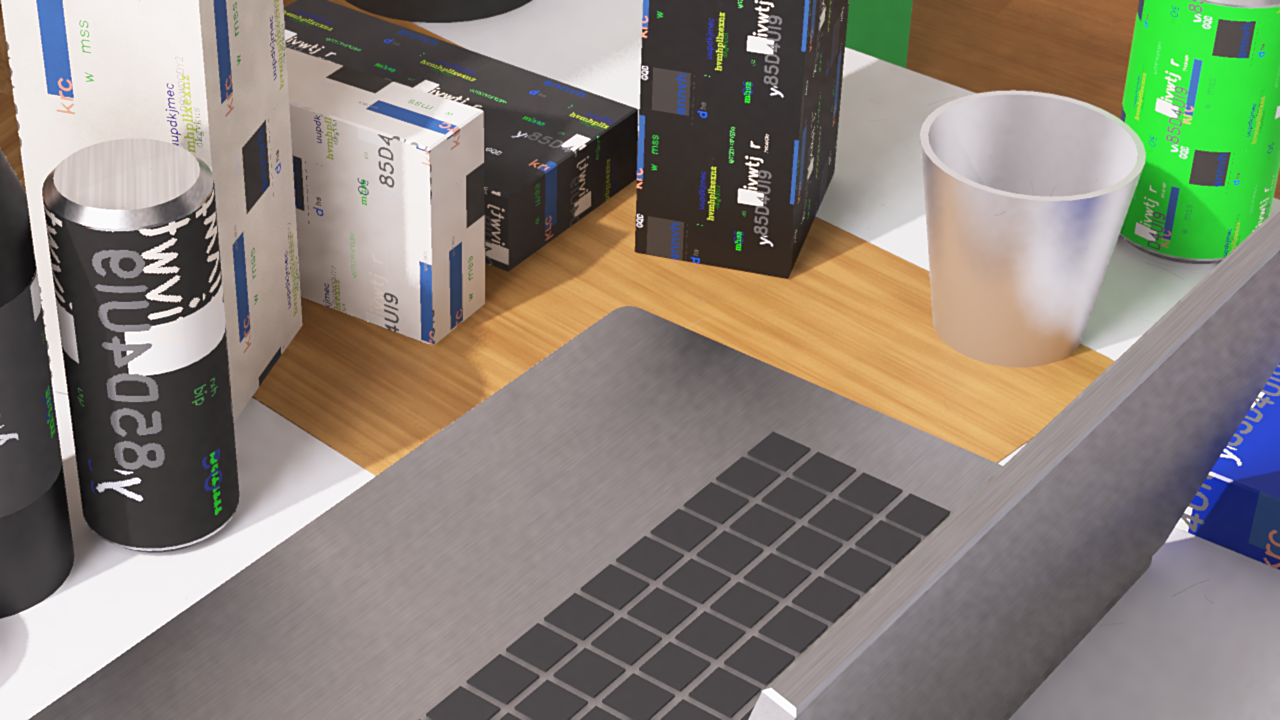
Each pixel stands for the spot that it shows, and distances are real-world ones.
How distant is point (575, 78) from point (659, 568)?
0.37m

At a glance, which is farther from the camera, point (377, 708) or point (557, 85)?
point (557, 85)

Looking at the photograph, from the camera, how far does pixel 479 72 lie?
1.03 m

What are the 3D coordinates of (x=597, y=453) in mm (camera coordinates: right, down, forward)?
(-15, 33, 846)

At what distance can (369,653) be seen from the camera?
2.479 ft

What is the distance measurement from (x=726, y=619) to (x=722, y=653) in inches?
0.67

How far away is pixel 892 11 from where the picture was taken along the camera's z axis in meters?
2.37

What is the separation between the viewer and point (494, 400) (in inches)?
34.26

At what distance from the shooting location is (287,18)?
1.06 metres

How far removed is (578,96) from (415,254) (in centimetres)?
14.6

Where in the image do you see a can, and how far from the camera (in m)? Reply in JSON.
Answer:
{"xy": [144, 341], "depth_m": 0.761}

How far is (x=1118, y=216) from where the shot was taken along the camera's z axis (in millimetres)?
886

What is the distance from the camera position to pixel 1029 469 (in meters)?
0.52

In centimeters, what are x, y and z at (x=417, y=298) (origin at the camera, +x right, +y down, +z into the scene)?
(-8.4, -2.3, 91.0)

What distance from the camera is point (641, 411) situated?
867 millimetres

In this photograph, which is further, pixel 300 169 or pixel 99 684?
pixel 300 169

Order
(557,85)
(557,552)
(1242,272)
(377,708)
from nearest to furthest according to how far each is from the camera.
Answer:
(1242,272)
(377,708)
(557,552)
(557,85)

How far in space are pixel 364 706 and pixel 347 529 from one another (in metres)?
0.09
